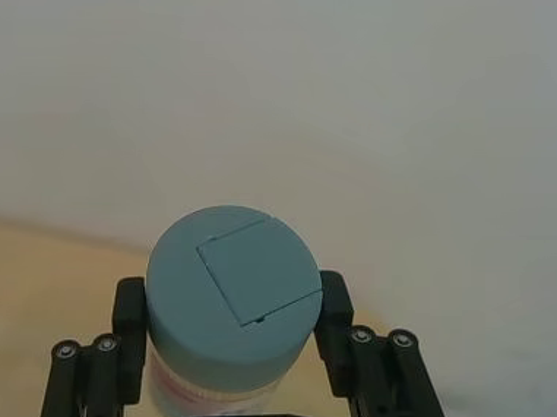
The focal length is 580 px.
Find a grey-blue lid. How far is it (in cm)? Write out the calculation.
Position in the image: (231, 275)
Edges: (233, 207), (233, 391)
Size in pixels = 391 − 207 = 184 px
True size ≈ 5.0 cm
Distance = focal length × true size ÷ size in pixels = 580 × 5.0 ÷ 184 = 15.8 cm
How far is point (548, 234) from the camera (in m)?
0.332
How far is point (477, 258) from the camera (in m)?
0.346
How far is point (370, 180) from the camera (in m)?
0.318
